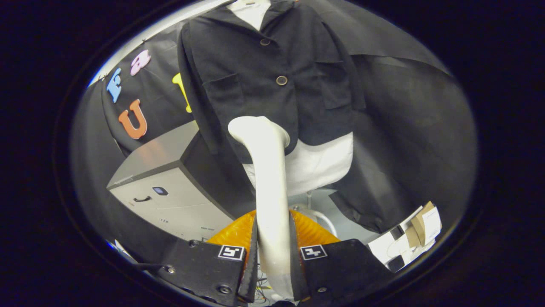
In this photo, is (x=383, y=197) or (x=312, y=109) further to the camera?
(x=383, y=197)

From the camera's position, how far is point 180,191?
26.7 cm

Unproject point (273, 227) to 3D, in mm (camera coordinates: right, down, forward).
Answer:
(-3, 73, 106)

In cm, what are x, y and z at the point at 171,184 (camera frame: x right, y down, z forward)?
(-25.2, 8.1, 24.9)

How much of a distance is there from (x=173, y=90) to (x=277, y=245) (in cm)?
91.7

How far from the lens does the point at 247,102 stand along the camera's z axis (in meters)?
0.257

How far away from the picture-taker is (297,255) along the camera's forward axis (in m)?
0.061

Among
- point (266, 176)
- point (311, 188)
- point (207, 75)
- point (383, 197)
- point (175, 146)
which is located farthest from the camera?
point (383, 197)

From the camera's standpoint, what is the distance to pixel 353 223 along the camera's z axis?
2.704 ft

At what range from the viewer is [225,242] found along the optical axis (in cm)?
7.6

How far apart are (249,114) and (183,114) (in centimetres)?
66.8

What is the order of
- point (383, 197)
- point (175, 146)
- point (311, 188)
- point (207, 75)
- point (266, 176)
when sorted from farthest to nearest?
point (383, 197), point (311, 188), point (175, 146), point (207, 75), point (266, 176)

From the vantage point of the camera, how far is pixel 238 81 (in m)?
0.230

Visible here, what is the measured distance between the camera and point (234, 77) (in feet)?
0.735

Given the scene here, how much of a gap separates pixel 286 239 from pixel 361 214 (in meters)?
1.053

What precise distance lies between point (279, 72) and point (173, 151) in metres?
0.321

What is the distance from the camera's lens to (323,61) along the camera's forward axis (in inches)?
9.55

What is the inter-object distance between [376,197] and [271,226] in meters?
0.913

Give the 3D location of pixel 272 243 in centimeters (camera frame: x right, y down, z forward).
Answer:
(-0.3, 8.8, 9.6)

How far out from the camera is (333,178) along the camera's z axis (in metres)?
0.410

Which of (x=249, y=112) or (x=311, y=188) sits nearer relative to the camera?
(x=249, y=112)

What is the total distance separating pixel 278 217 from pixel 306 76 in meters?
0.306

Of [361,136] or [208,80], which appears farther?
[361,136]
